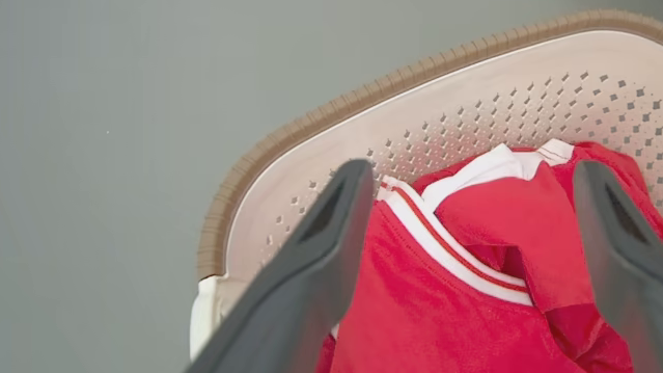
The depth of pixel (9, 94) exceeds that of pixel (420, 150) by 0.147 metres.
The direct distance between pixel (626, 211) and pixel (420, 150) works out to 0.234 metres.
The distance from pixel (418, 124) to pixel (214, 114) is 0.198 metres.
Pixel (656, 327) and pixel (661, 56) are 0.260 metres apart.
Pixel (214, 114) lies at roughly 0.429 metres from the camera.
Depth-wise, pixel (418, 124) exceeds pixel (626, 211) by 0.214 metres.
